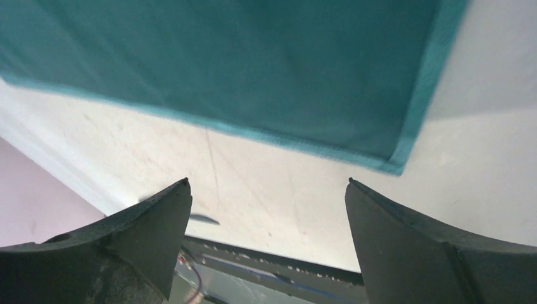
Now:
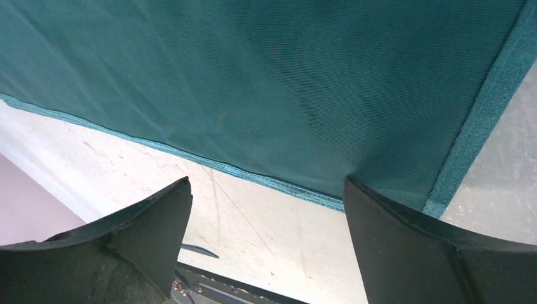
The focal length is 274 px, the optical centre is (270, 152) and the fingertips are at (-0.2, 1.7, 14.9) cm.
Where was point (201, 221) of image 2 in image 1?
[200, 187]
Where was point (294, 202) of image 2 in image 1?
[285, 153]
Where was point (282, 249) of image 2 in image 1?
[277, 206]
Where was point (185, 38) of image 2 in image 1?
out of view
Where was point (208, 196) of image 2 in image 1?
[205, 157]
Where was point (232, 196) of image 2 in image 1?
[227, 155]
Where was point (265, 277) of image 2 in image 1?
[263, 239]
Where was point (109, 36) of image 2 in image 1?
out of view
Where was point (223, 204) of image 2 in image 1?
[220, 165]
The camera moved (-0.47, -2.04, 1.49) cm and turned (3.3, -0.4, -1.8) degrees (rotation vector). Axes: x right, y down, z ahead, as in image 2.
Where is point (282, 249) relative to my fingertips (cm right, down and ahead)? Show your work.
Match in image 1: (277, 206)
Lens distortion: small
Without the rotation = (277, 206) rotated by (-3.3, 0.4, 1.8) degrees = (277, 223)
Disparity in y = 223 - 249 = -26 px
Pixels from centre = 223 - 152 = 71 px
Depth = (focal length × move down - pixels from centre × move ahead) / disparity = (274 × (-2.04) - 71 × 1.49) / (-26) = (-558.96 - 105.79) / (-26) = -664.75 / (-26) = 25.6 cm
Right of the camera = (x - centre x) × depth / focal length = (282 - 270) × 25.6 / 274 = 1.1 cm
Down from the camera = (y - centre y) × depth / focal length = (249 - 152) × 25.6 / 274 = 9.1 cm
Offset = (right, down, depth) - fingertips = (1.1, 9.1, 25.6) - (-0.2, 1.7, 14.9) = (1.3, 7.4, 10.7) cm
Between the fingers? no
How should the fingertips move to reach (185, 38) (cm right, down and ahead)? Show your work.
Match in image 1: out of view, so can't triangulate
Depth ≈ 13.4 cm
Right of the camera = (x - centre x) × depth / focal length = (185 - 270) × 13.4 / 274 = -4.2 cm
Down from the camera = (y - centre y) × depth / focal length = (38 - 152) × 13.4 / 274 = -5.6 cm
Offset = (right, down, depth) - fingertips = (-4.2, -5.6, 13.4) - (-0.2, 1.7, 14.9) = (-4.0, -7.3, -1.5) cm
Between the fingers? no
